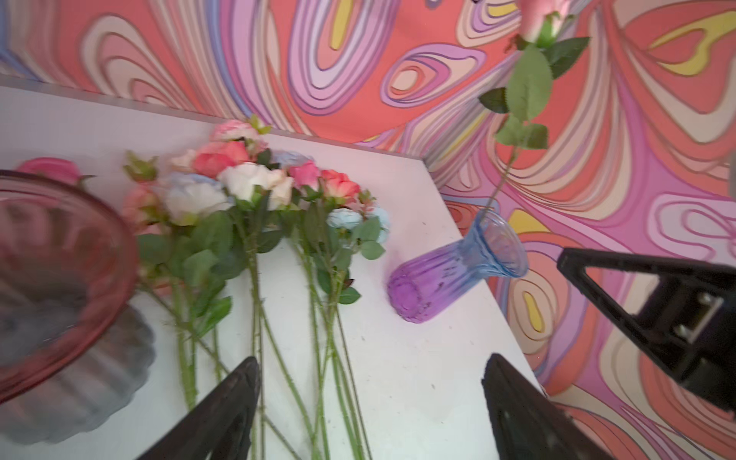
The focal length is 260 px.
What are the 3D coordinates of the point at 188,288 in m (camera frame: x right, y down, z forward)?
(-0.203, 0.065, 0.285)

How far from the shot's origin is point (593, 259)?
0.587ft

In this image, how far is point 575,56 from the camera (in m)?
0.27

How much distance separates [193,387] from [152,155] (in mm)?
313

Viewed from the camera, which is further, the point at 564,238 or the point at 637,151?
the point at 564,238

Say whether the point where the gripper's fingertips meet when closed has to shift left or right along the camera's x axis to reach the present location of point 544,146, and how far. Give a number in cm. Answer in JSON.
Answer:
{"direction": "right", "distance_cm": 21.3}

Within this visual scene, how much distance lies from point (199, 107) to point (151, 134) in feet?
0.36

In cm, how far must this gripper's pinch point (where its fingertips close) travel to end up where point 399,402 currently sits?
36.5

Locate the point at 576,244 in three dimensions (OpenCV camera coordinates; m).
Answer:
(0.470, 0.039, 0.585)

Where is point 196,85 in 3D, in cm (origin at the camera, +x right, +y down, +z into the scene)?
(-30.1, -22.7, 44.4)

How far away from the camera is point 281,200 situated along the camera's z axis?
37.6cm

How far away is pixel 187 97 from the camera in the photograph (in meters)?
0.45

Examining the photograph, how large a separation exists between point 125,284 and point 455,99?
2.550ft

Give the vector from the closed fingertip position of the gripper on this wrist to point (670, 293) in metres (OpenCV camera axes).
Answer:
(0.201, -0.009, 0.077)

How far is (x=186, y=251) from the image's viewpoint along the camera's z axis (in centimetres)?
27.9

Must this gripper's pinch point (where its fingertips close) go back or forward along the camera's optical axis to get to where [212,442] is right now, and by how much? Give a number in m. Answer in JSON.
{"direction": "back", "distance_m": 0.027}

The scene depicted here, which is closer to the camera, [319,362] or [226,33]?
[319,362]

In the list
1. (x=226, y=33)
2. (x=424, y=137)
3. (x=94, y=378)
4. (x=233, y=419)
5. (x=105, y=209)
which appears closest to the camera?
(x=233, y=419)

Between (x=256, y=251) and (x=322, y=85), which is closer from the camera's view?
(x=256, y=251)

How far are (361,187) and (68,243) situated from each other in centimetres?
50.0

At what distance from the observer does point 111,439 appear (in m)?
0.23

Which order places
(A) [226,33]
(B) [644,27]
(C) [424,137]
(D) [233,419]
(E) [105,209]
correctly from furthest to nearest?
(C) [424,137] → (B) [644,27] → (A) [226,33] → (E) [105,209] → (D) [233,419]

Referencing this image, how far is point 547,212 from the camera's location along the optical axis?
2.062ft

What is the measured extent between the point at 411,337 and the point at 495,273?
20.1cm

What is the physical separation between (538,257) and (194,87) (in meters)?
0.81

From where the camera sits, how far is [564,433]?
0.06m

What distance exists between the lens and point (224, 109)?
49.5cm
